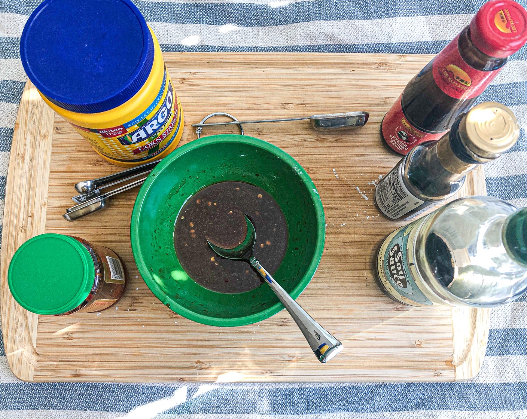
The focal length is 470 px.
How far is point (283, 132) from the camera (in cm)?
43.6
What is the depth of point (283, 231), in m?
0.415
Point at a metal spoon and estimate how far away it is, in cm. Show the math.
Pixel: (315, 120)
Edges: (192, 125), (367, 118)
Apparent size = √((367 − 192)² + (125 − 118)²) = 175 px
True size ≈ 15.8 cm
Distance from the camera = focal length × true size / apparent size = 470 × 15.8 / 175 = 42.4 cm
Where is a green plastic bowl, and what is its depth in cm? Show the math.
Pixel: (201, 175)
Edges: (143, 277), (307, 175)
Apparent size = √((307 − 143)² + (277 − 175)²) = 193 px
True size ≈ 16.0 cm
Distance from the camera = focal length × true size / apparent size = 470 × 16.0 / 193 = 39.0 cm
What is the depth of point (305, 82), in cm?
44.6
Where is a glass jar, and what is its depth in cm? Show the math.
Pixel: (65, 276)
Edges: (8, 272), (125, 279)
Apparent size = √((125 − 8)² + (279 − 272)²) = 117 px
True size ≈ 8.7 cm
Distance from the camera = focal length × true size / apparent size = 470 × 8.7 / 117 = 34.9 cm
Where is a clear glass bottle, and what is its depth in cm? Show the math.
Pixel: (446, 161)
Edges: (380, 210), (512, 113)
Apparent size = √((512 − 380)² + (210 − 113)²) = 164 px
True size ≈ 11.9 cm
Distance from the camera = focal length × true size / apparent size = 470 × 11.9 / 164 = 34.1 cm
